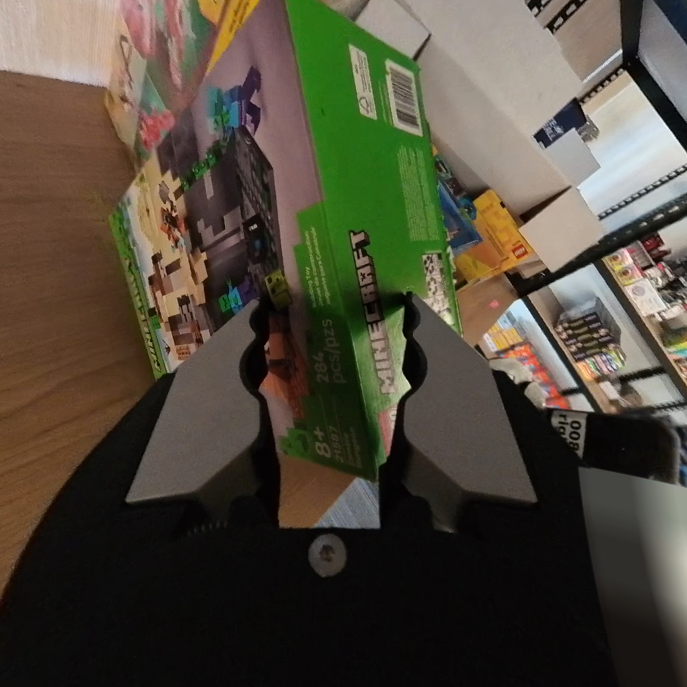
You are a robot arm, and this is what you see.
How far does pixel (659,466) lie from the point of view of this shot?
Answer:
21.4 cm
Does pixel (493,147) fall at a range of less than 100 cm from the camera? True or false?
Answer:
true
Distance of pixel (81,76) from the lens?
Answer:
38.1 cm
